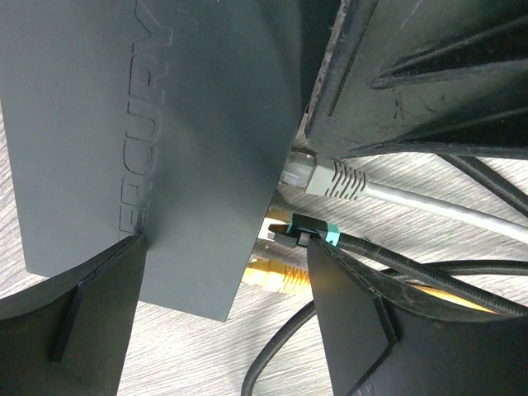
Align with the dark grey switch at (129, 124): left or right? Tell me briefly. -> left
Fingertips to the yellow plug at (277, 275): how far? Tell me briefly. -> 0.035 metres away.
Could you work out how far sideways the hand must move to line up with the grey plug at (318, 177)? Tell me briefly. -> From here, 0.036 metres to the right.
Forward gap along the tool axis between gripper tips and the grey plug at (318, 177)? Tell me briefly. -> About 0.009 metres along the axis.
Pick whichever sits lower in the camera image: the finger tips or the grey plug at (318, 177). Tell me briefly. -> The finger tips are lower in the camera image.
